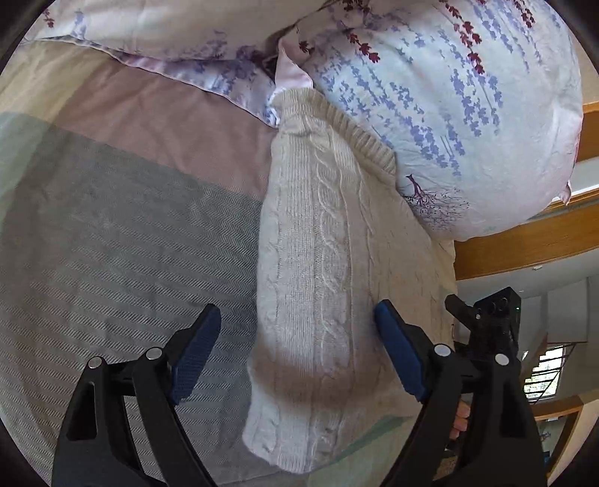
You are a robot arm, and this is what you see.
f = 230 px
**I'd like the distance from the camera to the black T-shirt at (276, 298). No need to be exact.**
I can't find the black T-shirt in this picture.

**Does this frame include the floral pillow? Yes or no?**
yes

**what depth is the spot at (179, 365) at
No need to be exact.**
7 centimetres.

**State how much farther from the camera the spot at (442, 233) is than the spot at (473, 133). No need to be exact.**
Just about 17 centimetres.

